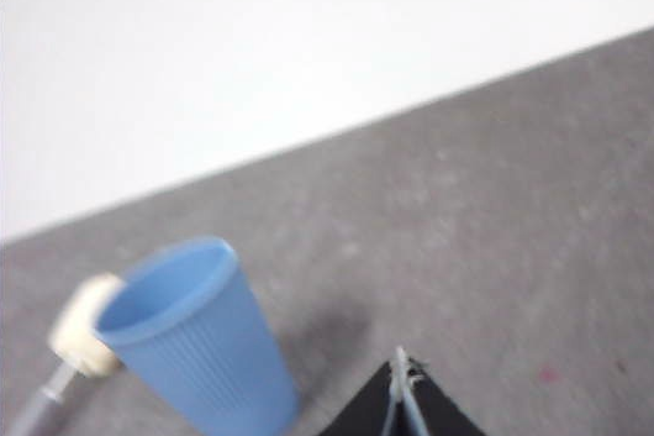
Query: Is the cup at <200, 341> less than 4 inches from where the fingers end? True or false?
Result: false
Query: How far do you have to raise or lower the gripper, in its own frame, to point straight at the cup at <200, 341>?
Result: down 2.5 inches
